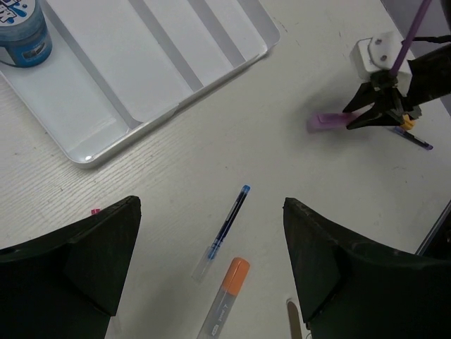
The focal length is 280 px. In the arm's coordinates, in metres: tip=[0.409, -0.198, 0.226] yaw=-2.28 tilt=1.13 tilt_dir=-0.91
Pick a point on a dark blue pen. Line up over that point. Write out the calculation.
Dark blue pen: pixel (225, 229)
Spot straight below the gripper: (150, 217)
Gap right in the picture ≈ 0.099 m
Gap up in the picture ≈ -0.015 m
Picture right, in the arm's axes = (cos(yaw), sin(yaw)) = (cos(-2.28), sin(-2.28)) = (-0.651, -0.759)
Picture up, in the arm's axes = (-sin(yaw), cos(yaw)) = (0.759, -0.651)
Move = gap right × picture right + gap up × picture up = 0.099 × (-0.651, -0.759) + (-0.015) × (0.759, -0.651) = (-0.076, -0.065) m
New position = tip + move = (0.409, -0.198) + (-0.076, -0.065) = (0.333, -0.263) m
Length of the move = √((-0.076)² + (-0.065)²) = 0.100 m
Lined up before the move (within 0.02 m)? 0.100 ≥ 0.02, so no
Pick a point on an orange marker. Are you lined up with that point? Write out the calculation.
Orange marker: pixel (225, 300)
Spot straight below the gripper: (150, 217)
Gap right in the picture ≈ 0.100 m
Gap up in the picture ≈ -0.105 m
Picture right, in the arm's axes = (cos(yaw), sin(yaw)) = (cos(-2.28), sin(-2.28)) = (-0.651, -0.759)
Picture up, in the arm's axes = (-sin(yaw), cos(yaw)) = (0.759, -0.651)
Move = gap right × picture right + gap up × picture up = 0.100 × (-0.651, -0.759) + (-0.105) × (0.759, -0.651) = (-0.145, -0.008) m
New position = tip + move = (0.409, -0.198) + (-0.145, -0.008) = (0.264, -0.206) m
Length of the move = √((-0.145)² + (-0.008)²) = 0.145 m
Lined up (within 0.02 m)? 0.145 ≥ 0.02, so no
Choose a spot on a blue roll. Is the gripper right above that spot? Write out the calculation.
Blue roll: pixel (25, 31)
Spot straight below the gripper: (150, 217)
Gap right in the picture ≈ -0.137 m
Gap up in the picture ≈ 0.171 m
Picture right, in the arm's axes = (cos(yaw), sin(yaw)) = (cos(-2.28), sin(-2.28)) = (-0.651, -0.759)
Picture up, in the arm's axes = (-sin(yaw), cos(yaw)) = (0.759, -0.651)
Move = gap right × picture right + gap up × picture up = -0.137 × (-0.651, -0.759) + 0.171 × (0.759, -0.651) = (0.219, -0.007) m
New position = tip + move = (0.409, -0.198) + (0.219, -0.007) = (0.628, -0.205) m
Length of the move = √(0.219² + (-0.007)²) = 0.219 m
Lined up (within 0.02 m)? 0.219 ≥ 0.02, so no
